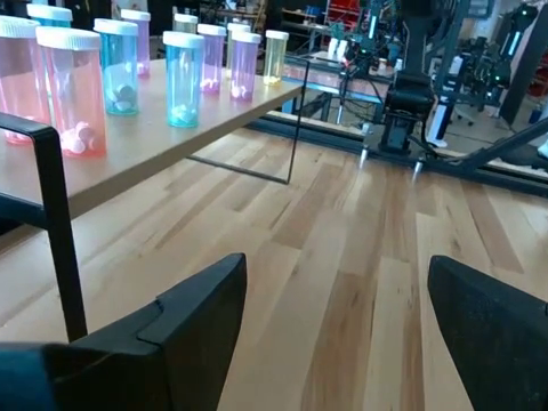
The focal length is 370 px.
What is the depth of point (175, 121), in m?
0.266
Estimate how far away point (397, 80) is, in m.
0.672
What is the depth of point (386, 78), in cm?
174.9
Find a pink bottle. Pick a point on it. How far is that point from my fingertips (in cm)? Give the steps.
Where the fingertips would meet: at (346, 273), depth ≈ 11.0 cm
Pink bottle: at (72, 45), depth ≈ 16.9 cm
Ahead = object depth - fingertip depth = 16.9 - 11.0 = 5.9 cm
Right of the fingertips ≈ -12.1 cm
Down from the fingertips ≈ -9.5 cm
Straight-line distance = sqrt(ahead^2 + right^2 + down^2) = sqrt(5.9^2 + (-12.1)^2 + (-9.5)^2) = 16.5 cm
